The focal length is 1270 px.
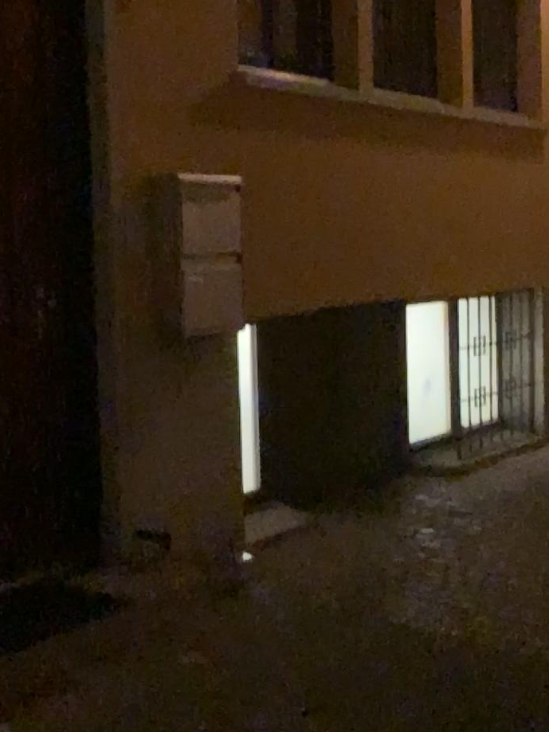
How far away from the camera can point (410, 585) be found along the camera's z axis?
5004mm

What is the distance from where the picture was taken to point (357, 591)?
493 cm

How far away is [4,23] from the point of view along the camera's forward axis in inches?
182

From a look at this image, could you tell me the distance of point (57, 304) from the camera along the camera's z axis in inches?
195

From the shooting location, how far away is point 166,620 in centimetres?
461
